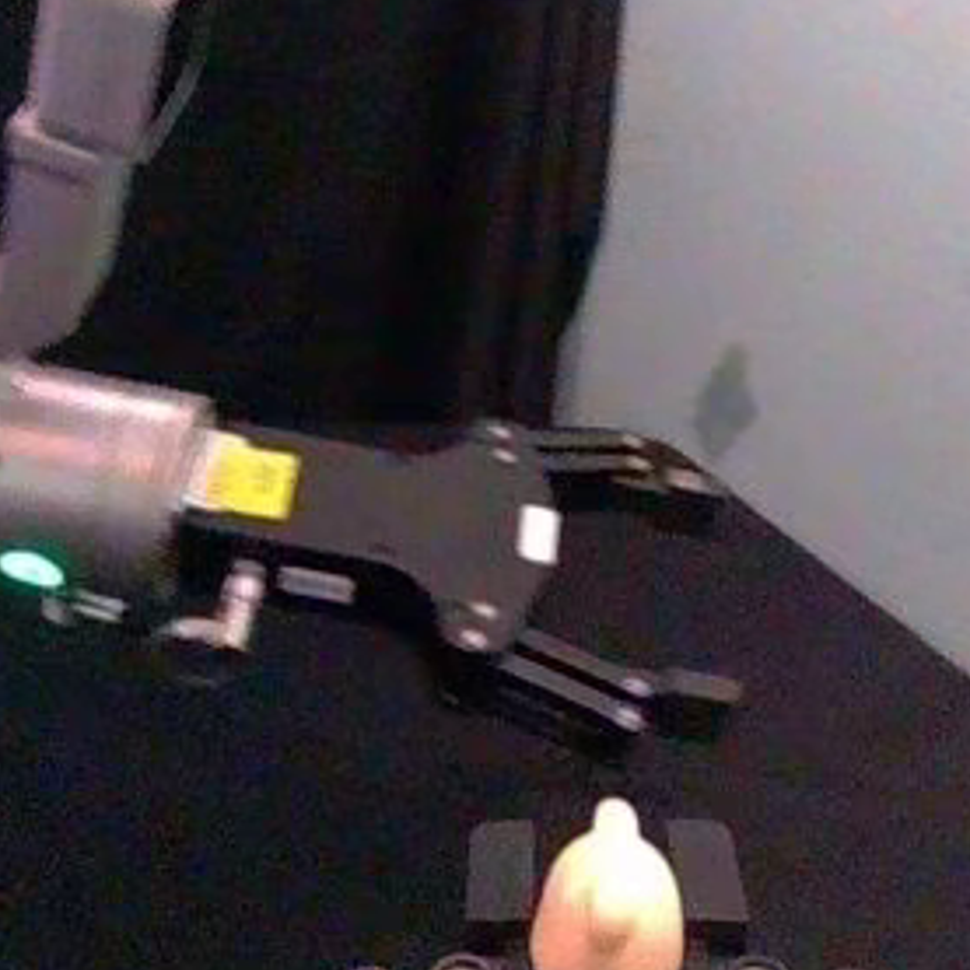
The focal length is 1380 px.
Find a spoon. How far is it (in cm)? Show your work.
Position in the image: (604, 919)
Opposite edges: (534, 919), (684, 919)
Size in the image = 684 - 534 = 150 px
Actual size ≈ 1.5 cm
Distance from the camera = focal length · actual size / size in the image = 1380 · 1.5 / 150 = 13.8 cm
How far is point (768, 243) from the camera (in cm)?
79.3
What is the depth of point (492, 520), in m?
0.370
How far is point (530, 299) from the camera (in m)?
1.003
